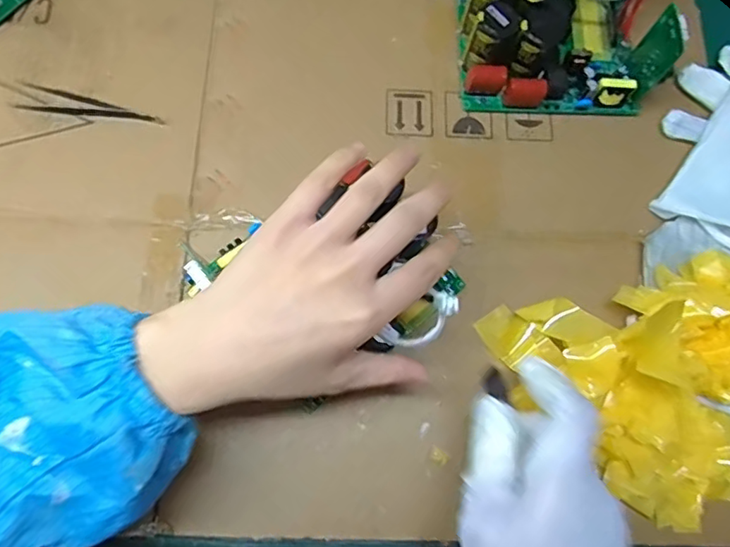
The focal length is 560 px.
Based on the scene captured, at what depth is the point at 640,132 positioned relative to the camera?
44.0cm

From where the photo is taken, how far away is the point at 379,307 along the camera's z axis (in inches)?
10.39

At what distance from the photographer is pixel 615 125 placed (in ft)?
1.448

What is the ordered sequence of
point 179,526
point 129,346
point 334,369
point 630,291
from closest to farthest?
point 129,346 → point 334,369 → point 179,526 → point 630,291

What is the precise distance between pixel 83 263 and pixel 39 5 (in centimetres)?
22.4

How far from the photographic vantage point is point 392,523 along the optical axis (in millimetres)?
353

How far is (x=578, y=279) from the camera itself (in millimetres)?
404

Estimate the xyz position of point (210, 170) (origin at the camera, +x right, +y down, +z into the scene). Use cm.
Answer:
(-11.3, -7.5, 41.0)

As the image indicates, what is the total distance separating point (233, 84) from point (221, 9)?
0.069m

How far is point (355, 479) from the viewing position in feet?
1.183

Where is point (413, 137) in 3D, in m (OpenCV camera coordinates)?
(0.037, -0.103, 0.427)

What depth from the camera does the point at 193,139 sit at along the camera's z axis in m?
0.417

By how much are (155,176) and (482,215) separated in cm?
23.9

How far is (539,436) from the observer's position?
27.8 cm

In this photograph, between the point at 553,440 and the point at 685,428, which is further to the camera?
the point at 685,428

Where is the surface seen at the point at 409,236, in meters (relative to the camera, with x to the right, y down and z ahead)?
(0.022, -0.018, 0.279)

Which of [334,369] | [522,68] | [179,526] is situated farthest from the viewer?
[522,68]

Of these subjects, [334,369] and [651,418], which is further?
[651,418]

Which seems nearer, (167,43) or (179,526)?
(179,526)

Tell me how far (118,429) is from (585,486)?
211 millimetres

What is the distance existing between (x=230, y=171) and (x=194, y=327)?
7.28 inches

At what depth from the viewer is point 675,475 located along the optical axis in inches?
14.17

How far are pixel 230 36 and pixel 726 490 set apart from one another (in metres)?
0.476
